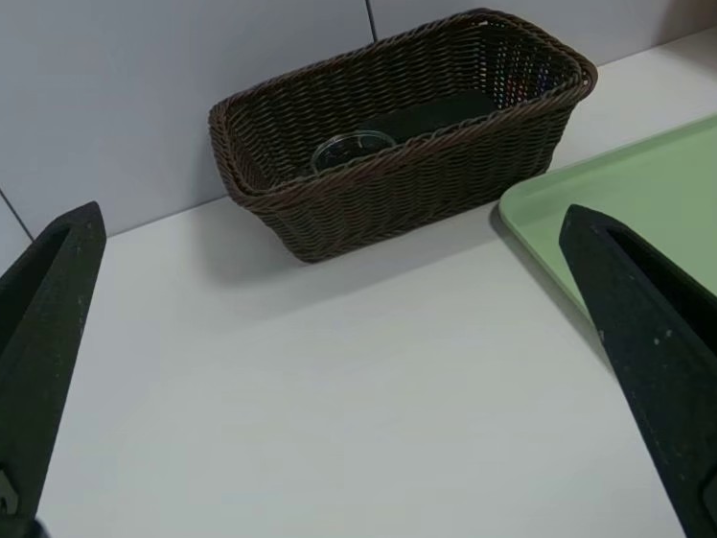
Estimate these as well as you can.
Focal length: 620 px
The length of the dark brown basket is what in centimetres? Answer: 28.8cm.
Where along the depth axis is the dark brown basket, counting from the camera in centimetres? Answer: 48.4cm.
